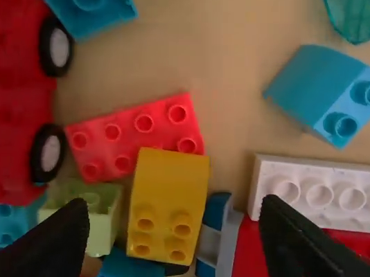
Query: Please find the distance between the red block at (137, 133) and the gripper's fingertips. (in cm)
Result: about 4.7 centimetres
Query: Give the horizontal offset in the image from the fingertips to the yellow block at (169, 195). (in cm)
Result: left by 0.2 centimetres
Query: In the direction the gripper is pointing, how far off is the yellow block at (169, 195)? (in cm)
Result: about 1.9 centimetres
